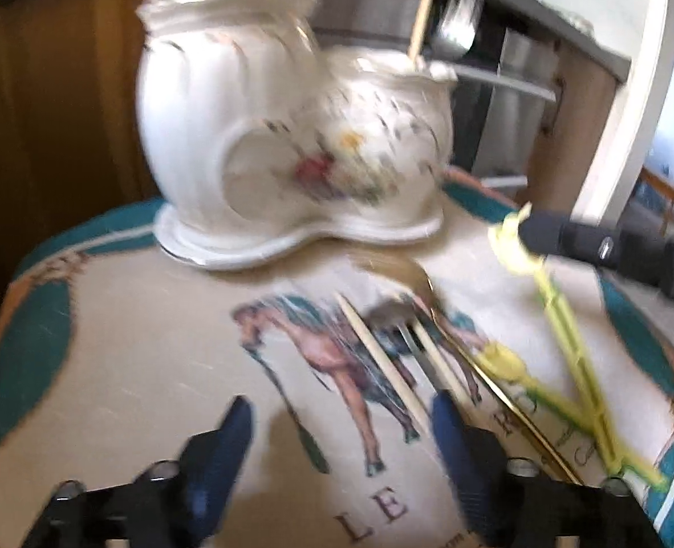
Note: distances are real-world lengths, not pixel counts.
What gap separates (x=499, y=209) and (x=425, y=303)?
160 millimetres

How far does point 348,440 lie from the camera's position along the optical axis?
0.420ft

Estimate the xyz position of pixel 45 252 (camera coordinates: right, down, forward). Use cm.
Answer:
(-21.4, -2.3, 19.3)

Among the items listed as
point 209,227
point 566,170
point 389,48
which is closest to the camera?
point 209,227

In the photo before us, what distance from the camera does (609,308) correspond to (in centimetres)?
20.2

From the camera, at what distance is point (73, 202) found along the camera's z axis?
1.082 ft

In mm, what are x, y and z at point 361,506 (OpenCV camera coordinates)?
(9, 84, 107)

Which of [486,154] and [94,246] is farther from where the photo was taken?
[486,154]

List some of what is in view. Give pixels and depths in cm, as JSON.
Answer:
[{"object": "wooden stick", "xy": [378, 358], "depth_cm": 15.9}, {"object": "grey metal utensil", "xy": [399, 324], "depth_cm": 17.7}, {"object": "yellow plastic utensil", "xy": [564, 329], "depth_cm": 14.6}, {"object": "gold fork", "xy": [419, 284], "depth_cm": 20.1}, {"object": "printed cloth", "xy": [142, 369], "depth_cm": 14.2}, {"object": "silver fork", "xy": [456, 28], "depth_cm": 17.2}]

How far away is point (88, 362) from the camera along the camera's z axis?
5.47 inches

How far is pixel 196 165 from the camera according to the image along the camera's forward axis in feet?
0.461

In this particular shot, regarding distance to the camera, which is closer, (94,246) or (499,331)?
(499,331)

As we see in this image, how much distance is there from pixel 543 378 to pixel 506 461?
10.5 centimetres

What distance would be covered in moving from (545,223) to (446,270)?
9.6cm

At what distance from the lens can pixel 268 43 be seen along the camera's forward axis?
119 millimetres

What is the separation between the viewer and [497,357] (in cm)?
16.4

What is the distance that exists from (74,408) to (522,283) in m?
0.270

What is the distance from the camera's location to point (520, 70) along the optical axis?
0.535 m
